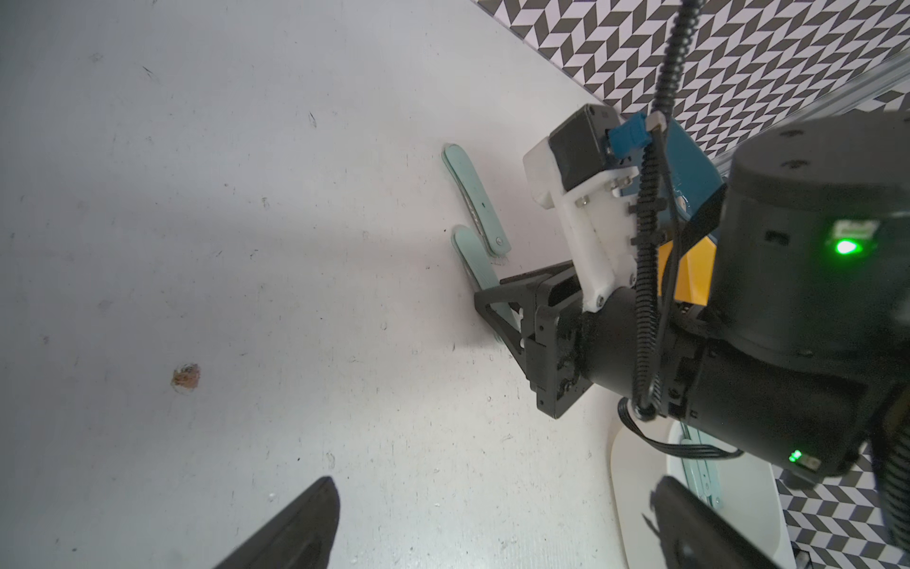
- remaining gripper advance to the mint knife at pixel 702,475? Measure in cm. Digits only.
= 20.8
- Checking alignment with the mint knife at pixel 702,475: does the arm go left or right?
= right
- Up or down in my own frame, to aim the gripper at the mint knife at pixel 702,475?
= down
